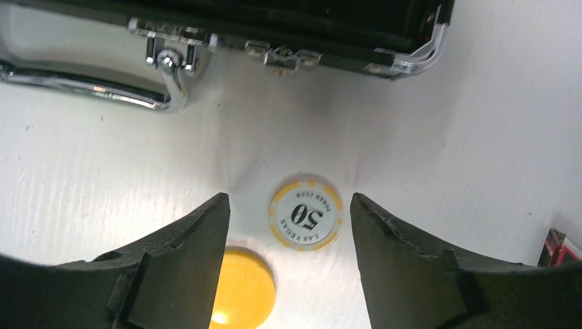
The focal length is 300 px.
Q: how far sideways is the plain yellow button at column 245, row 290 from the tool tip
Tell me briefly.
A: That's 2.5 centimeters to the left.
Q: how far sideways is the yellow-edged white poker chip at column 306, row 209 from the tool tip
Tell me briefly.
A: That's 0.9 centimeters to the right.
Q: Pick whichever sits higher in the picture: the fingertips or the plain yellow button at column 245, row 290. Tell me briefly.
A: The fingertips are higher in the picture.
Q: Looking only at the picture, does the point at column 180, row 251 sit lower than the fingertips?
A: Yes.
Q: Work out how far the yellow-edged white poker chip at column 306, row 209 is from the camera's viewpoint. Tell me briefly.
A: I'd say 16.0 centimeters.
